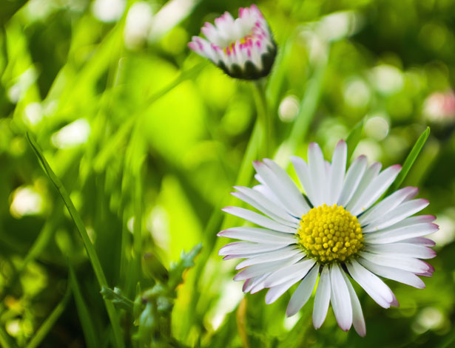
the green grass blade at 134,118 depth from viewpoint ... 0.101 metres.
depth reading for pixel 168,143 ... 0.123 metres.
the green stem at 263,117 depth (from camera) ... 0.097 metres.
nearer the camera, the green plant leaf at 410,160 or pixel 210,96 ... The green plant leaf at 410,160.
